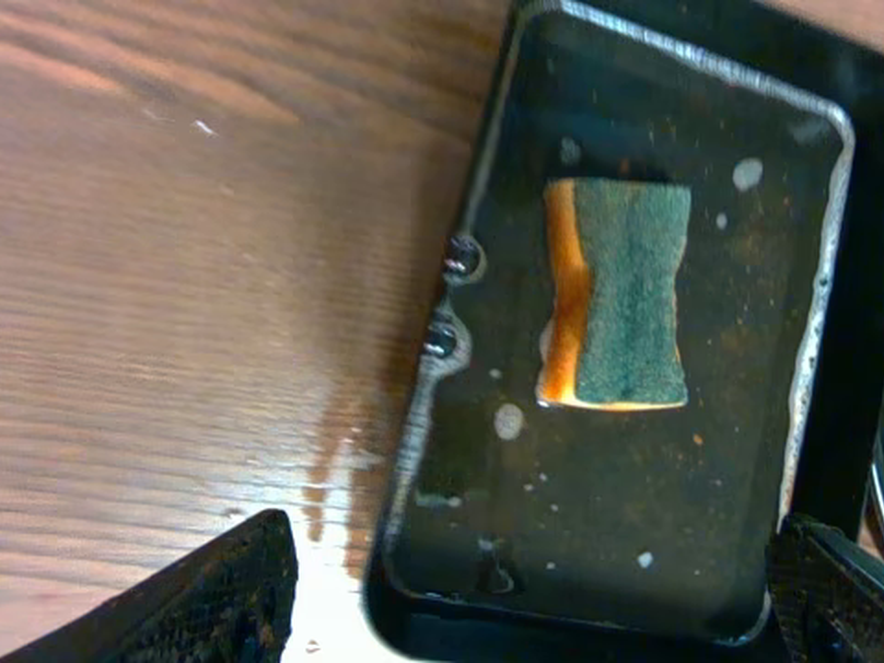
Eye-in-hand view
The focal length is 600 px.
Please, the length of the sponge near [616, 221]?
It measures roughly 89 mm.

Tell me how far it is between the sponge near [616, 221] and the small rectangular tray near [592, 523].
That's roughly 124 mm.

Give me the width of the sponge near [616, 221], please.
That'd be about 47 mm.

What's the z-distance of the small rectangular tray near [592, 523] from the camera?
Roughly 248 mm.

